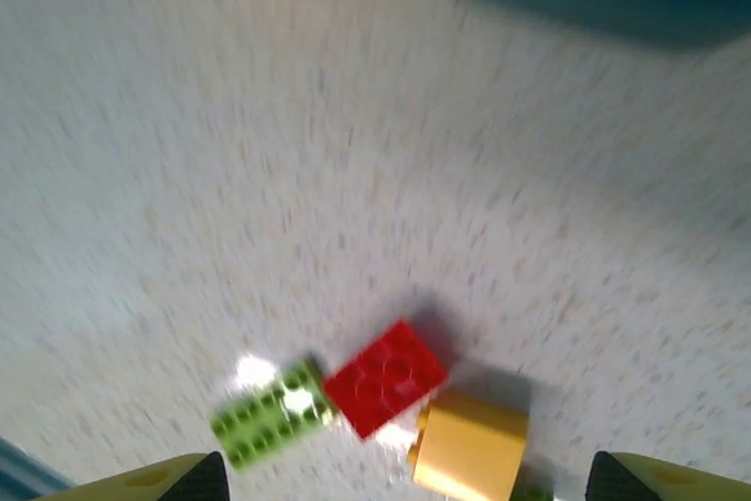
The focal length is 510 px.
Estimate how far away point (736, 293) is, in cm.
19.4
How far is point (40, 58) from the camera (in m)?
0.278
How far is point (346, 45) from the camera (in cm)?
22.9
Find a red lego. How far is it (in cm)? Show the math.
Pixel: (395, 369)
Edges: (361, 351), (407, 409)
Span in pixels = sqrt((407 - 361)^2 + (409 - 351)^2) = 74 px
True span: about 3.1 cm
Depth = focal length * true span / span in pixels = 510 * 3.1 / 74 = 21.4 cm
